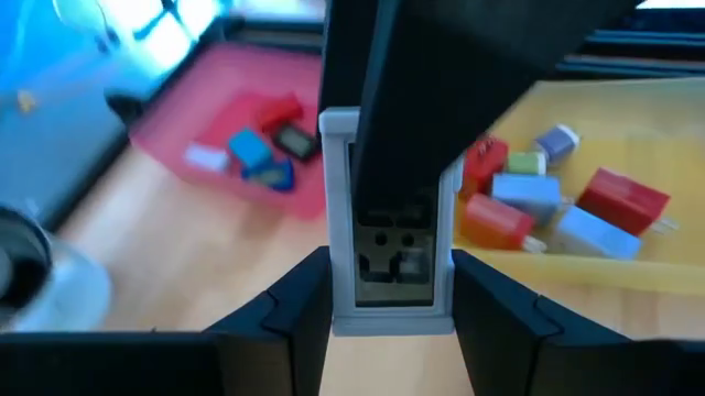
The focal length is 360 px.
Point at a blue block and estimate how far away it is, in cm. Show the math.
Location: (248, 147)
Edges: (239, 159), (261, 141)
Size in pixels = √((261 - 239)² + (159 - 141)²) = 28 px
Actual size ≈ 3.6 cm
Depth = focal length × actual size / size in pixels = 360 × 3.6 / 28 = 46.3 cm
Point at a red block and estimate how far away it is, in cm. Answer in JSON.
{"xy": [625, 202], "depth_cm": 29.1}
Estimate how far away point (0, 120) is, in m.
2.191
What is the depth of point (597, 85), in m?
0.341
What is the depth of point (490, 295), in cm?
7.4
